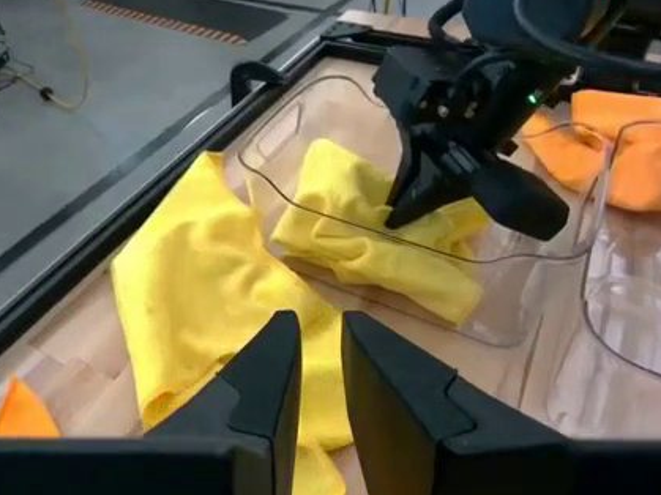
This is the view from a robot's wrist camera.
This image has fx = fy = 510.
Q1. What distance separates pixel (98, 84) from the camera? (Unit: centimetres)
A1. approximately 251.9 centimetres

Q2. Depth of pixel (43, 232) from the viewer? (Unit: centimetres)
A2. approximately 172.5 centimetres

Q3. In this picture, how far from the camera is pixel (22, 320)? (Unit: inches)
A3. approximately 15.3 inches

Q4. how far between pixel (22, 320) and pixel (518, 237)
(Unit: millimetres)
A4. approximately 434 millimetres

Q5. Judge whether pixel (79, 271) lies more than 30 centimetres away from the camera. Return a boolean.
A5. true

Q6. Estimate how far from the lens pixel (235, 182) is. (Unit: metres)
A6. approximately 0.533 metres

